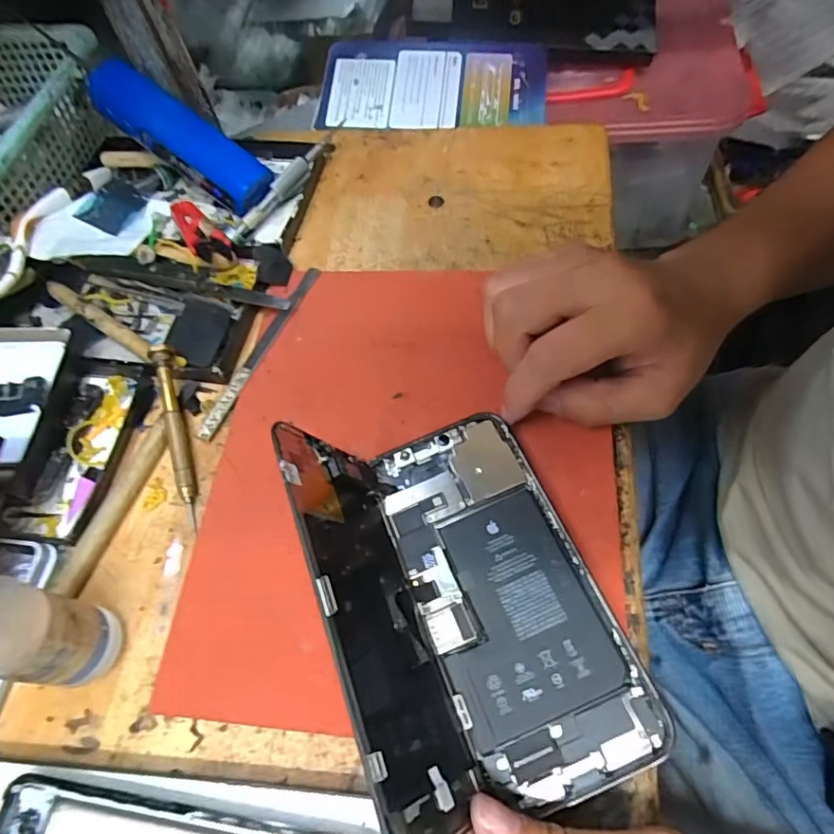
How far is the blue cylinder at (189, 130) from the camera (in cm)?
36.8
